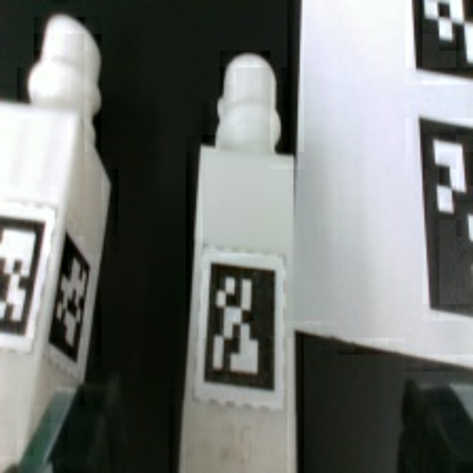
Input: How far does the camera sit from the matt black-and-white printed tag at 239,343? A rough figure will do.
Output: 9 centimeters
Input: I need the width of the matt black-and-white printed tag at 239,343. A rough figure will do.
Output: 2 centimeters
